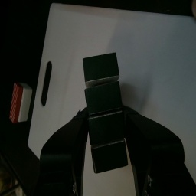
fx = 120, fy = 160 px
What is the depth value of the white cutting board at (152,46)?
Estimated at 16.9 cm.
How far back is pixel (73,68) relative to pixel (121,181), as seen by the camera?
That's about 6.6 cm.
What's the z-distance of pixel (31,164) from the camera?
The depth is 31.3 cm.
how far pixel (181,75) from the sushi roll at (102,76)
About 10.8 cm apart.
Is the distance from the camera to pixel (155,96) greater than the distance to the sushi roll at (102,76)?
Yes
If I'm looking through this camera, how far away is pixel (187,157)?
Approximately 14.4 cm.
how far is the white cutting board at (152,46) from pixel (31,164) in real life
It comes to 34.7 cm.
